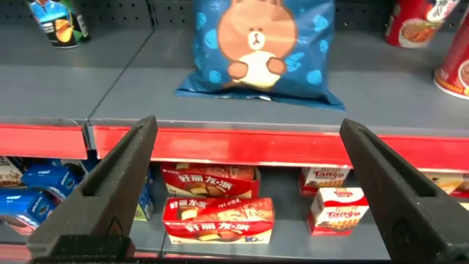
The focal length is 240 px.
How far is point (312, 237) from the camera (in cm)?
58.9
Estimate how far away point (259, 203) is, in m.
0.536
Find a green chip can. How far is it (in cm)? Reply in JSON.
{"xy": [57, 15], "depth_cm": 38.7}
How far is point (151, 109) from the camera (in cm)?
29.7
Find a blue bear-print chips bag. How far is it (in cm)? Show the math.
Location: (262, 40)
Opposite edges: (194, 42), (327, 53)
Size in the image = sqrt((327 - 194)**2 + (53 - 42)**2) = 133 px
Actual size ~ 15.9 cm
Distance = focal length * actual size / size in the image = 240 * 15.9 / 133 = 28.7 cm
